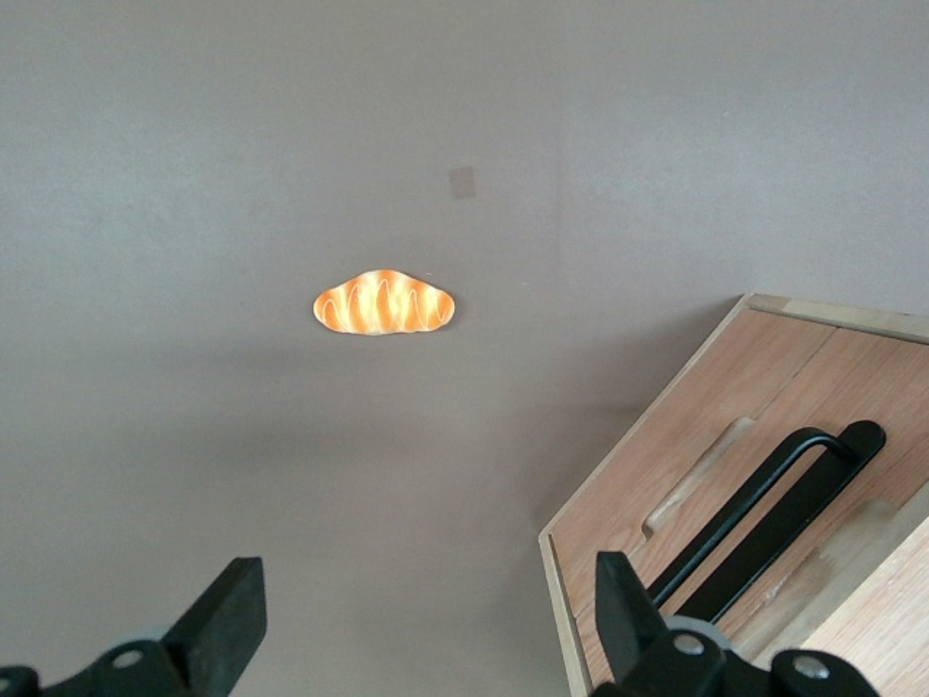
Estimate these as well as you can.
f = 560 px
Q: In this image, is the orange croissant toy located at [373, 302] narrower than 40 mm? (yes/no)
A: No.
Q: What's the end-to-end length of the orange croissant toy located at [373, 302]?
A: About 136 mm.
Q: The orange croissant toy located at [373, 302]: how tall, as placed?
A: About 26 mm.
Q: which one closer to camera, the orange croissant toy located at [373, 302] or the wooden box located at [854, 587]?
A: The wooden box.
